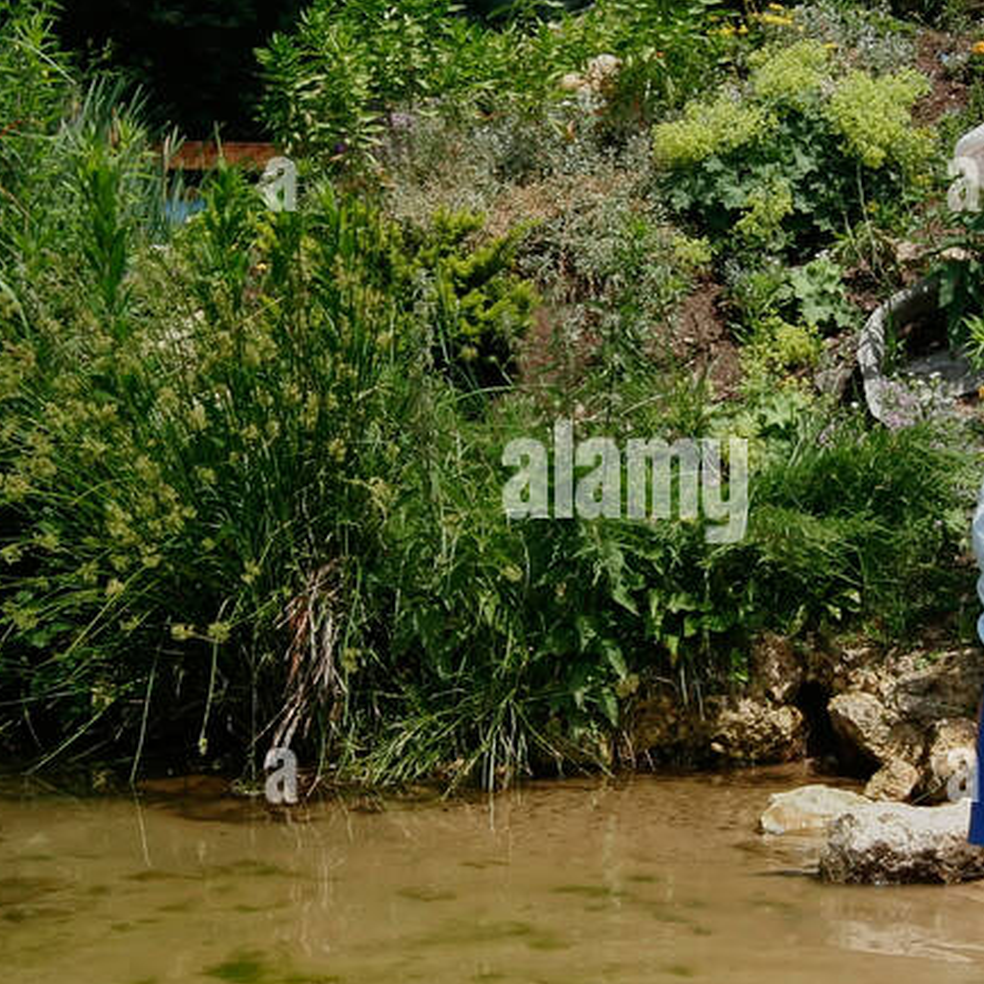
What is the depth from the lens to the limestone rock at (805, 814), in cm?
620.7
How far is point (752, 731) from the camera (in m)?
7.09
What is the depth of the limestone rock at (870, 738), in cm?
678.5
